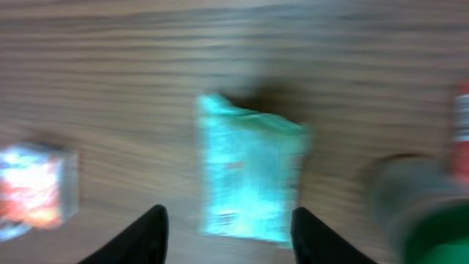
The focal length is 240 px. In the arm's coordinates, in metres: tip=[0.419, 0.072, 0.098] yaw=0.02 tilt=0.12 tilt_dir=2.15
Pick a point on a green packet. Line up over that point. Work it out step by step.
Green packet: pixel (253, 143)
Where the gripper would land: (238, 156)
Error right in the image ≈ 0.008 m
Error up in the image ≈ 0.009 m
Image right, in the arm's axes = (cos(yaw), sin(yaw)) = (cos(0.02), sin(0.02)) = (1.000, 0.020)
Image up, in the arm's axes = (-sin(yaw), cos(yaw)) = (-0.020, 1.000)
Move = error right * image right + error up * image up = 0.008 * (1.000, 0.020) + 0.009 * (-0.020, 1.000) = (0.008, 0.009) m
New position = tip + move = (0.419, 0.072) + (0.008, 0.009) = (0.427, 0.081) m
Length of the move = sqrt(0.008^2 + 0.009^2) = 0.012 m
Lined up before the move (within 0.02 m)? 0.012 < 0.02, so yes
